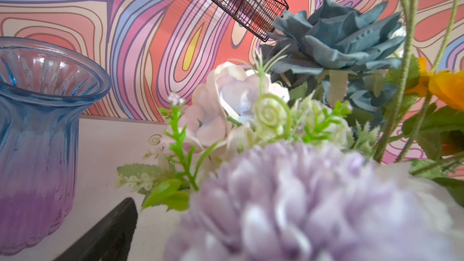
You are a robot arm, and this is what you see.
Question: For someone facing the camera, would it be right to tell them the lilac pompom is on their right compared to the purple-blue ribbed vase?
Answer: no

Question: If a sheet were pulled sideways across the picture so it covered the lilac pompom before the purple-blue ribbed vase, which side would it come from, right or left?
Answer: right

